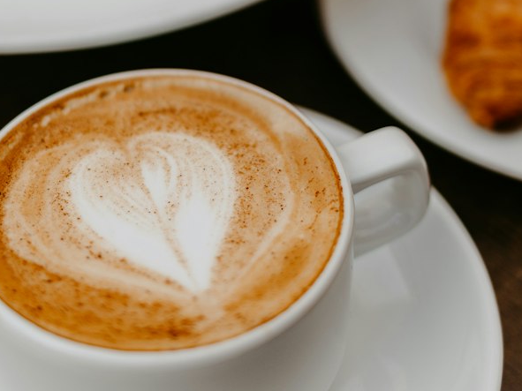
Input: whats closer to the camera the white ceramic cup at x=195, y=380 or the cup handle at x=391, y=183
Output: white ceramic cup
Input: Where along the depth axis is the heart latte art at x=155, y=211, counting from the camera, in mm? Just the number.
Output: 369
